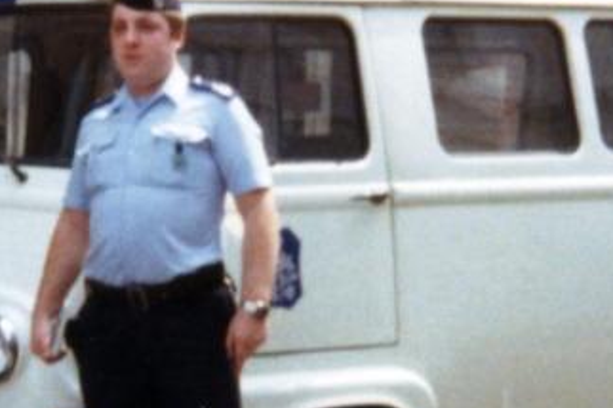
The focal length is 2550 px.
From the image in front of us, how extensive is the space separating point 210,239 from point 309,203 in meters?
0.89

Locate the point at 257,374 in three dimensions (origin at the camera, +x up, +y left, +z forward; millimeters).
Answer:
(-525, 149, 7874)

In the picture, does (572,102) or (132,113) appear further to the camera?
(572,102)

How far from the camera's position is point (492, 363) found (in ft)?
28.2

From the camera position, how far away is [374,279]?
822 cm

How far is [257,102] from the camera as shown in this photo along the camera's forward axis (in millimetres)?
8078

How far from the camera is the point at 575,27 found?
29.8 feet

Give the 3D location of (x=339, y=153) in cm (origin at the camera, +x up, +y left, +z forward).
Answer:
(16, -11, 824)

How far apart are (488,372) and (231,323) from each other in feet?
5.39

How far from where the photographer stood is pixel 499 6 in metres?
8.81

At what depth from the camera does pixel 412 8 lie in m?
8.54

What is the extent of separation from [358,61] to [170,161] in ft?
4.35

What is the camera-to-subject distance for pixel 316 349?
804 centimetres

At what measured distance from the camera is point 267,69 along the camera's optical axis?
8.11 meters

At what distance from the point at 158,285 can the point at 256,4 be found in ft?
4.23

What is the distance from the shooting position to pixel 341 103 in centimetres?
831

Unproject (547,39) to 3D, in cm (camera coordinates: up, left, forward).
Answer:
(57, -84, 898)

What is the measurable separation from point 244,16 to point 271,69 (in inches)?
7.8

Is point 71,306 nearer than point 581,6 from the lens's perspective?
Yes

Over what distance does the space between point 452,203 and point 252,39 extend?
920 millimetres
